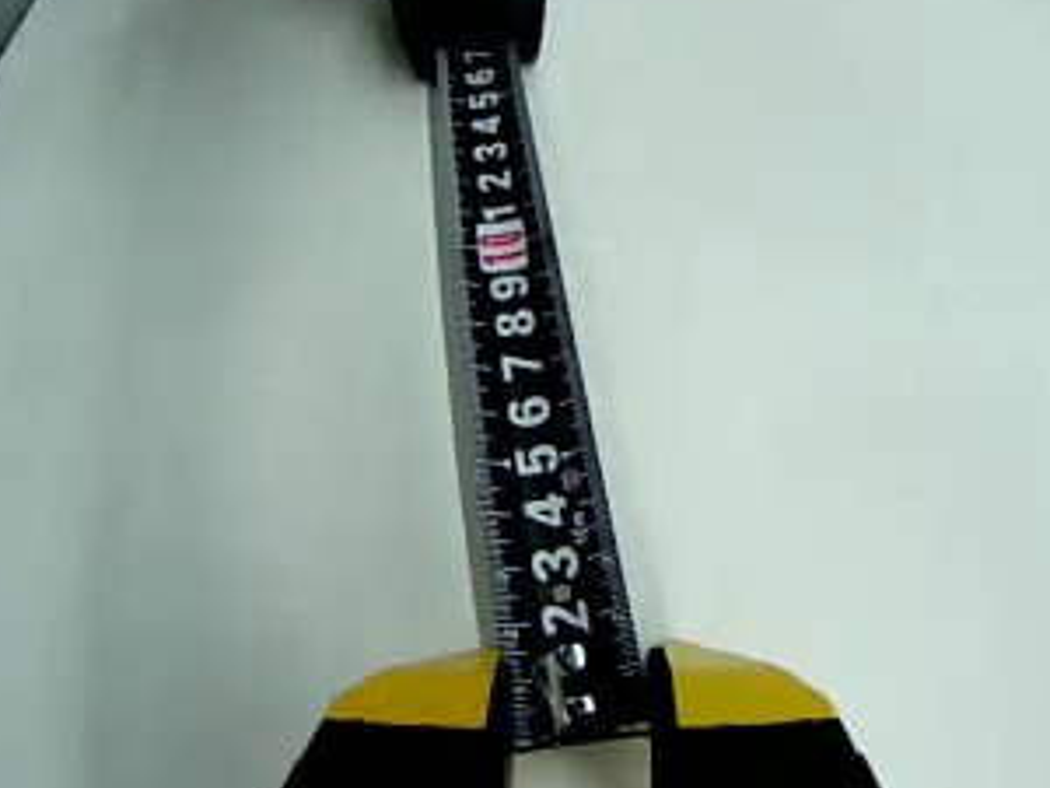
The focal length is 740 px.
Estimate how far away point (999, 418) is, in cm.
14.7
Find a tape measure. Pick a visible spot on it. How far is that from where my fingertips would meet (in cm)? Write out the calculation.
Where the fingertips would meet: at (581, 643), depth ≈ 12.5 cm
Tape measure: at (544, 537), depth ≈ 12.7 cm
Forward = object depth - fingertip depth = 12.7 - 12.5 = 0.2 cm
Right of the fingertips ≈ -0.7 cm
Down from the fingertips ≈ -2.0 cm
Total distance = √(forward² + right² + down²) = √(0.2² + (-0.7)² + (-2.0)²) = 2.1 cm
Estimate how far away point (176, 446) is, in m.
0.15
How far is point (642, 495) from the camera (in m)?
0.14
